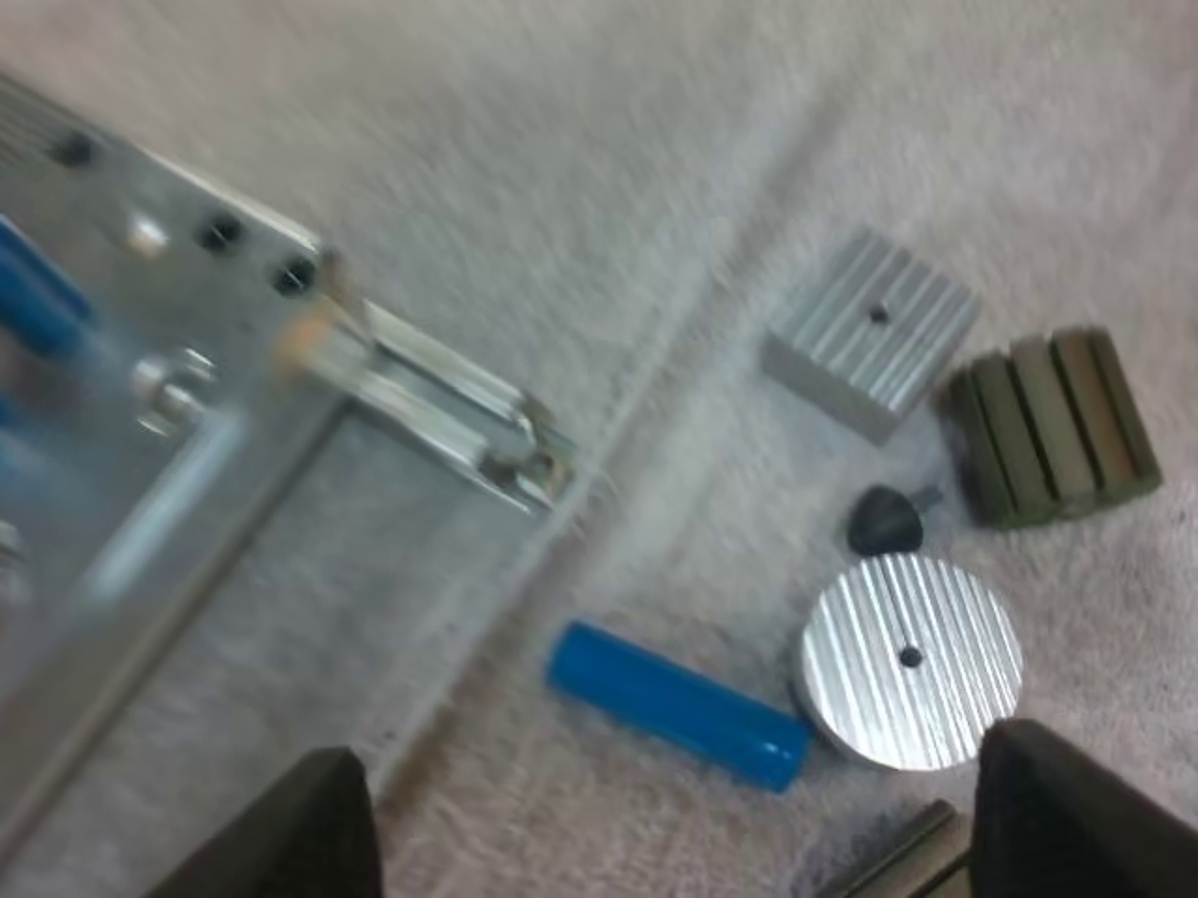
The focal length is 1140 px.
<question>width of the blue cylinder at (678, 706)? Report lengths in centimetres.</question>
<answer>1.6 centimetres.</answer>
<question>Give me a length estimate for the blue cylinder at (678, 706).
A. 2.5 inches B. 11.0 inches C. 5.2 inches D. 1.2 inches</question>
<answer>A</answer>
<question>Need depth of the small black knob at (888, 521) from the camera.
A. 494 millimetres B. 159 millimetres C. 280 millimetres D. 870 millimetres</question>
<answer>C</answer>
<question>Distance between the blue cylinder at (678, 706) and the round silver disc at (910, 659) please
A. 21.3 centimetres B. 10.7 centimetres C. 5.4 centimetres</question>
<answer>C</answer>
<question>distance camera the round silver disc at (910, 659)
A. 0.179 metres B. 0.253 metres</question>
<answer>B</answer>
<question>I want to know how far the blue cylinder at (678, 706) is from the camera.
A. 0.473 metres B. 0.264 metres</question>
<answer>B</answer>
